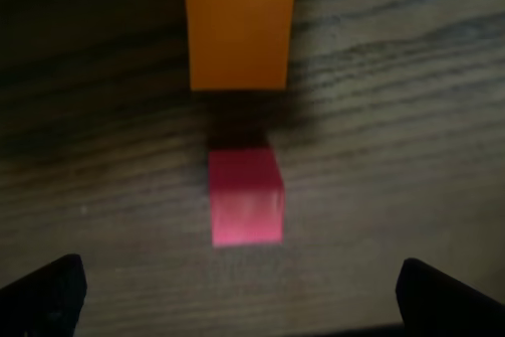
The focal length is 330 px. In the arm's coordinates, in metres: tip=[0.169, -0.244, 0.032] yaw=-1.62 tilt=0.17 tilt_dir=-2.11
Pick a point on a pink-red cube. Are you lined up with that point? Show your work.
Pink-red cube: pixel (244, 196)
Spot straight below the gripper: (232, 225)
Offset right in the image ~ 0.004 m
Offset up in the image ~ 0.012 m
Image right, in the arm's axes = (cos(yaw), sin(yaw)) = (cos(-1.62), sin(-1.62)) = (-0.049, -0.999)
Image up, in the arm's axes = (-sin(yaw), cos(yaw)) = (0.999, -0.049)
Move = offset right * image right + offset up * image up = 0.004 * (-0.049, -0.999) + 0.012 * (0.999, -0.049) = (0.012, -0.005) m
Target = tip + move = (0.169, -0.244) + (0.012, -0.005) = (0.181, -0.249) m
Distance to move = sqrt(0.012**2 + (-0.005)**2) = 0.013 m
Lined up (within 0.02 m)? 0.013 < 0.02, so yes
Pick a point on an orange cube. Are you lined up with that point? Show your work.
Orange cube: pixel (238, 30)
Spot straight below the gripper: (232, 225)
Offset right in the image ~ 0.003 m
Offset up in the image ~ 0.066 m
Image right, in the arm's axes = (cos(yaw), sin(yaw)) = (cos(-1.62), sin(-1.62)) = (-0.049, -0.999)
Image up, in the arm's axes = (-sin(yaw), cos(yaw)) = (0.999, -0.049)
Move = offset right * image right + offset up * image up = 0.003 * (-0.049, -0.999) + 0.066 * (0.999, -0.049) = (0.066, -0.006) m
Target = tip + move = (0.169, -0.244) + (0.066, -0.006) = (0.235, -0.250) m
Distance to move = sqrt(0.066**2 + (-0.006)**2) = 0.066 m
Lined up (within 0.02 m)? 0.066 >= 0.02, so no
